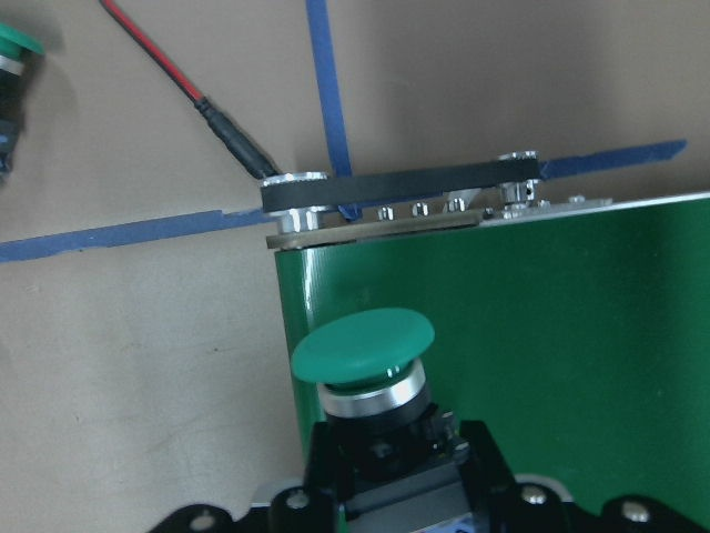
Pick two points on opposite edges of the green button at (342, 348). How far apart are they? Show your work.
Actual size ~ 4.1 cm
Endpoints: (292, 356), (434, 336)
Size in pixels = sqrt((434 - 292)**2 + (356 - 336)**2) = 143 px
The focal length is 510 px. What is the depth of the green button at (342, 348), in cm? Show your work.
Depth = focal length * actual size / size in pixels = 510 * 4.1 / 143 = 14.6 cm
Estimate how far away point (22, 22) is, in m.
0.238
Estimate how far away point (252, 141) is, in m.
0.253
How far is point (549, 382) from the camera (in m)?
0.206
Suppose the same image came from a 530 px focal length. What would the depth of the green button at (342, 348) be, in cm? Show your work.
Depth = focal length * actual size / size in pixels = 530 * 4.1 / 143 = 15.2 cm
